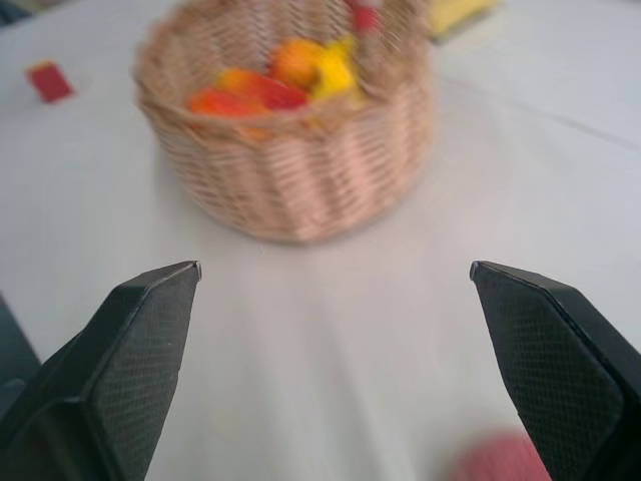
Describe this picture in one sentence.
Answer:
An open gripper with two dark, textured fingers is over a pale surface, with a blurry wicker basket of red, orange and yellow items beyond it and a few other colourful objects around.
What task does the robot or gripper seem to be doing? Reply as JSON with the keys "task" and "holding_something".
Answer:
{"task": "probably picking up or sorting items on a table", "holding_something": false}
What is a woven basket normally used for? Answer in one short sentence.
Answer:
It is used for holding or carrying things.
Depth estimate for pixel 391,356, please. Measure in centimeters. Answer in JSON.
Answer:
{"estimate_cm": 21.2}
